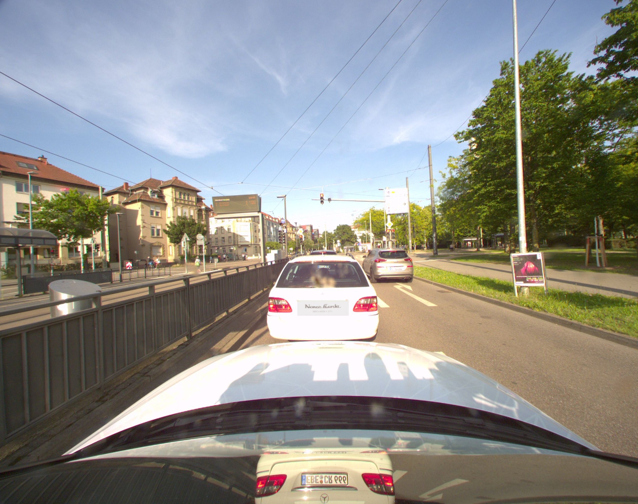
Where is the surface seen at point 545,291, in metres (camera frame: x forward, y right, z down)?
(6.66, 6.20, 1.12)

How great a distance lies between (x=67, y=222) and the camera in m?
28.1

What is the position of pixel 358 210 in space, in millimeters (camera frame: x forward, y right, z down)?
(30108, 4453, -4962)

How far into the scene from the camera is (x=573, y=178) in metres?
12.3

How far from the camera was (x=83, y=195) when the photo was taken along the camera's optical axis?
99.6 feet

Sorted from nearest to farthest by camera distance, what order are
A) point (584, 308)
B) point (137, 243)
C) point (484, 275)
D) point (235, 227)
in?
1. point (584, 308)
2. point (484, 275)
3. point (137, 243)
4. point (235, 227)

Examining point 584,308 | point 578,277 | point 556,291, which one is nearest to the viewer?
point 584,308

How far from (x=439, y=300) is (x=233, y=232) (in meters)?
74.7

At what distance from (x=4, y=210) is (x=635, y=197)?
55.0m

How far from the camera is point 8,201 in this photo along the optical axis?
99.2ft

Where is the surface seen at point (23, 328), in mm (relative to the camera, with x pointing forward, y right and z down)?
(5978, -7501, 1916)

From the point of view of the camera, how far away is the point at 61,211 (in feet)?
91.3

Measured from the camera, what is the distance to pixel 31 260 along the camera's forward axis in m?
30.5

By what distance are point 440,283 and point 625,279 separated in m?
5.22

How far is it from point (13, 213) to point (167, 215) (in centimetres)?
1922

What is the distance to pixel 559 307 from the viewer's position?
5.25 metres

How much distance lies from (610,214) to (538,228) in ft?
9.13

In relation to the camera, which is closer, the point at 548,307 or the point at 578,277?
the point at 548,307

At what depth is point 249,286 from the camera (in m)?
6.61

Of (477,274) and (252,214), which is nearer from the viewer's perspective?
(252,214)

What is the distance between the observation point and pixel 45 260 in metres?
31.6

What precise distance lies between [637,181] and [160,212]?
5816 cm

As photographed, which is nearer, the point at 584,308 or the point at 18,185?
the point at 584,308
